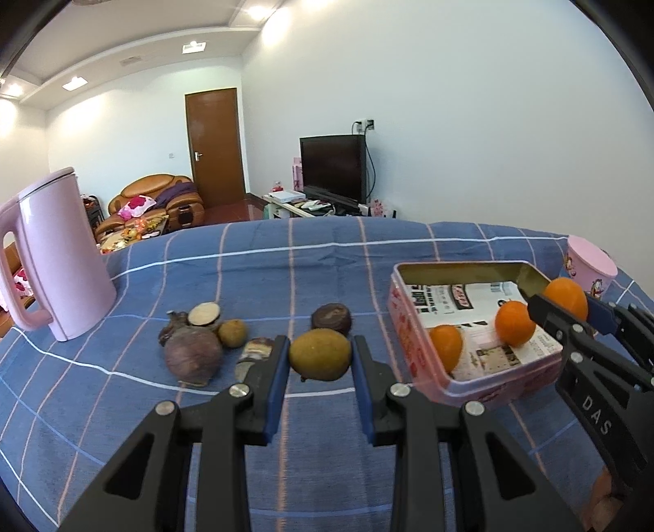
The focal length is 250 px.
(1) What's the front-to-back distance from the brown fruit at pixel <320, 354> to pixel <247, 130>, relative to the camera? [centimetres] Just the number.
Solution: 328.6
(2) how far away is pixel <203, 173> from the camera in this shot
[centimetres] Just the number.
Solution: 352.5
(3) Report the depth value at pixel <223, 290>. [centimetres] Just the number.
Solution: 28.1
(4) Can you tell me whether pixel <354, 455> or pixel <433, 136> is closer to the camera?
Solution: pixel <354, 455>
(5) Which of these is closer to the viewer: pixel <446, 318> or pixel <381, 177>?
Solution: pixel <446, 318>
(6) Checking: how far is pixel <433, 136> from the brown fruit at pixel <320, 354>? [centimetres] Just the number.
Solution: 135.2
